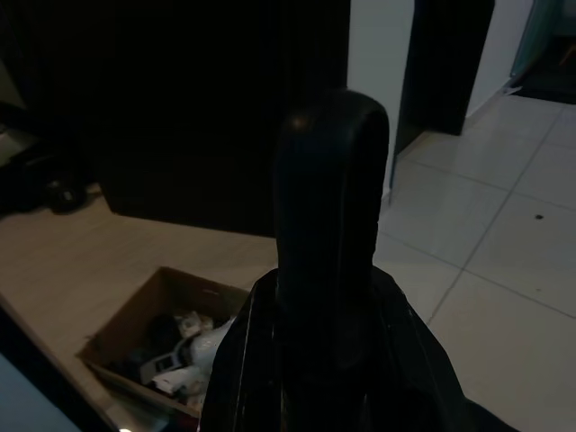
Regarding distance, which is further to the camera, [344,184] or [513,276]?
[513,276]

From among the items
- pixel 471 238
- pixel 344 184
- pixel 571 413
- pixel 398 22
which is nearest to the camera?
pixel 344 184

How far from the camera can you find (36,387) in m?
0.504

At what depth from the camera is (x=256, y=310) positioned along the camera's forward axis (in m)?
0.075

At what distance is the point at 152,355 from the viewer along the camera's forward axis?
2.687 ft

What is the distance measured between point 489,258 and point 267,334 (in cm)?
110.7

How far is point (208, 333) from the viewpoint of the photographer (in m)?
0.780

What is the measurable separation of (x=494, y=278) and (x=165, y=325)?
0.855 m

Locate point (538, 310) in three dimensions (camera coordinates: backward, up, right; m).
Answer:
(-0.875, -0.236, 0.618)

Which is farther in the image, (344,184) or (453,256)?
(453,256)

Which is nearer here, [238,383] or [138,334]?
[238,383]

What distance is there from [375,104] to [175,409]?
71.2 cm

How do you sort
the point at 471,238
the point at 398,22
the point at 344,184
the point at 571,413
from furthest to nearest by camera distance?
the point at 471,238
the point at 398,22
the point at 571,413
the point at 344,184

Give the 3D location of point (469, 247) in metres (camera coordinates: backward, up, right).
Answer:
(-1.050, -0.099, 0.536)

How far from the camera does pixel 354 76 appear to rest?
0.844m

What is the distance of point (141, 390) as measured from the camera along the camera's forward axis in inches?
25.73

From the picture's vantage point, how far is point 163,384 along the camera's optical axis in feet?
2.336

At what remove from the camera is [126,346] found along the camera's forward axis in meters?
0.821

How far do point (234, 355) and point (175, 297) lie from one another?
3.028 feet

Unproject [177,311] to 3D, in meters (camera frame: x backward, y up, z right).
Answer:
(-0.932, -0.254, -0.277)

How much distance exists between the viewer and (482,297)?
0.919 meters

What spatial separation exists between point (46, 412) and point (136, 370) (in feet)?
0.821

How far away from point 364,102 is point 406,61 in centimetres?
105.5
